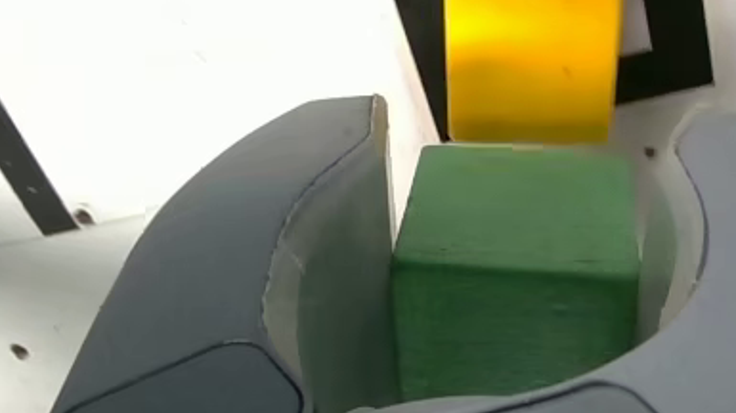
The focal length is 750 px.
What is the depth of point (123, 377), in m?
0.073
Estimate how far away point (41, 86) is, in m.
0.297
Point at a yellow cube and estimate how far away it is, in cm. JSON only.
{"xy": [532, 10], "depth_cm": 17.1}
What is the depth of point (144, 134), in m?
0.300
